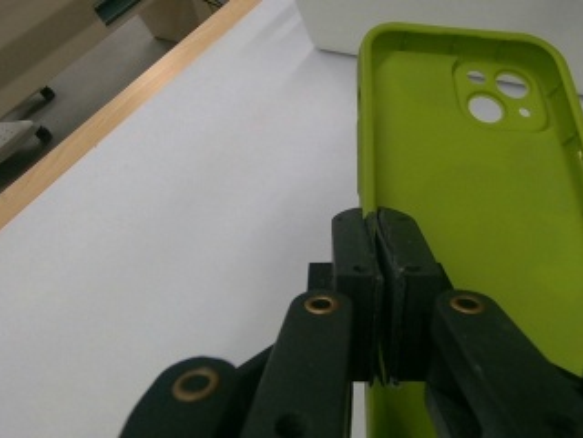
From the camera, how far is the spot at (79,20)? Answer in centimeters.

128.6 centimeters

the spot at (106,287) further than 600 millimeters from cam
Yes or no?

no

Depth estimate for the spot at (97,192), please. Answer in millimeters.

361 millimeters

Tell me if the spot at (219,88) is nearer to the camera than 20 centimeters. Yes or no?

no

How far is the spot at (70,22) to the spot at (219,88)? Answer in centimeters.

116.4 centimeters

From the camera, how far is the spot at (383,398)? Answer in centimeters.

8.3 centimeters

